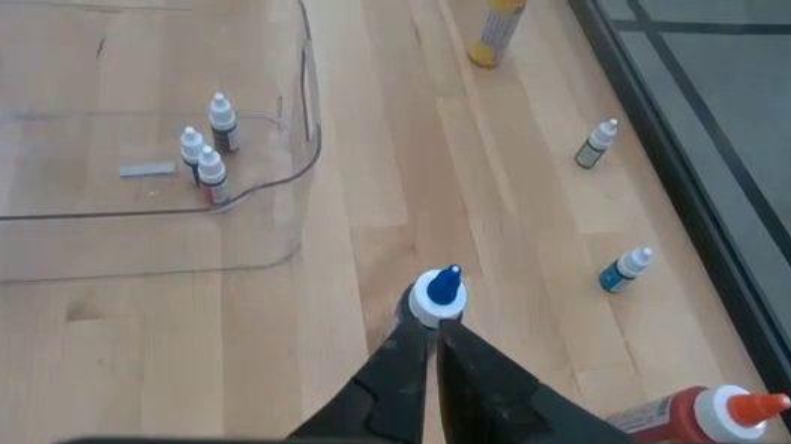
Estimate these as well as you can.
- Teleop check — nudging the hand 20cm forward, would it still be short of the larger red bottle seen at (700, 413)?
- no
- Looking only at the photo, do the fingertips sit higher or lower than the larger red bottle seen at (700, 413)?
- The fingertips are higher in the photo.
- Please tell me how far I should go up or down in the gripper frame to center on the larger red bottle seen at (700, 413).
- Should be 10.0cm down.
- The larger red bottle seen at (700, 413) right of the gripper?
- yes
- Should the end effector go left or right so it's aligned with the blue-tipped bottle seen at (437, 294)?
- The answer is right.
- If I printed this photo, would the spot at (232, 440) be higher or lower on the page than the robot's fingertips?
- In the photo, the spot at (232, 440) appears lower than the robot's fingertips.
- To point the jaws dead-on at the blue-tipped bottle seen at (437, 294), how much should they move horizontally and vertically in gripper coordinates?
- The gripper should go 1.5cm right and 3.9cm down.
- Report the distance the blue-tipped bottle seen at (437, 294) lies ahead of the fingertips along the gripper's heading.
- Still 12.3cm.
